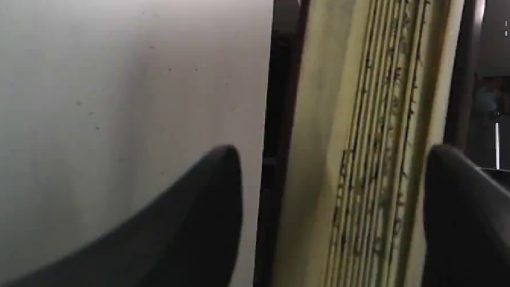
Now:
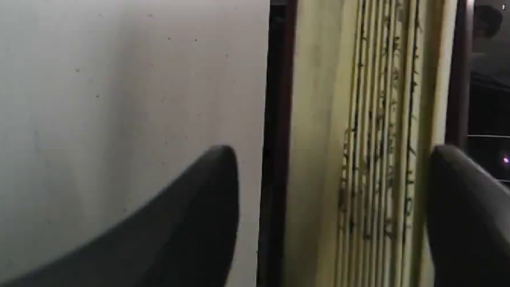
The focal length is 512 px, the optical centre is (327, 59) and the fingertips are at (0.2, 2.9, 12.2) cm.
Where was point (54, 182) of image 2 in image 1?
[53, 195]
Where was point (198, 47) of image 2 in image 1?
[199, 74]
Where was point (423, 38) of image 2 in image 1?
[422, 70]
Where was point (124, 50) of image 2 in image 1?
[127, 79]
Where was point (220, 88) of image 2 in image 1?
[221, 111]
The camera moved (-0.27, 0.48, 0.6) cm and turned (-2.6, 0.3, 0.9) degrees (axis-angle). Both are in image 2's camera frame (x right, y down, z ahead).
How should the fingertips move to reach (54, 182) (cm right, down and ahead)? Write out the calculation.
In image 1: (53, 195)
Lens distortion: small
Corrected for the turn = (53, 195) rotated by (2.6, -0.3, -0.9) degrees = (55, 175)
Disparity in y = 175 − 182 = -7 px, too small to triangulate
Depth by eye ≈ 17.1 cm
Right of the camera = (x − centre x) × depth ÷ focal length = (54 − 327) × 17.1 ÷ 512 = -9.1 cm
Down from the camera = (y − centre y) × depth ÷ focal length = (182 − 59) × 17.1 ÷ 512 = 4.1 cm
Offset = (right, down, depth) − fingertips = (-9.1, 4.1, 17.1) − (0.2, 2.9, 12.2) = (-9.3, 1.2, 4.9) cm
Is that point where the fingertips would close? no
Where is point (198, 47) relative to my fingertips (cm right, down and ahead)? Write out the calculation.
In image 1: (199, 74)
Lens distortion: small
Corrected for the turn = (199, 74) rotated by (2.6, -0.3, -0.9) degrees = (196, 53)
Disparity in y = 53 − 47 = 6 px, too small to triangulate
Depth by eye ≈ 32.1 cm
Right of the camera = (x − centre x) × depth ÷ focal length = (198 − 327) × 32.1 ÷ 512 = -8.1 cm
Down from the camera = (y − centre y) × depth ÷ focal length = (47 − 59) × 32.1 ÷ 512 = -0.8 cm
Offset = (right, down, depth) − fingertips = (-8.1, -0.8, 32.1) − (0.2, 2.9, 12.2) = (-8.3, -3.7, 19.9) cm
Is that point where the fingertips would close? no
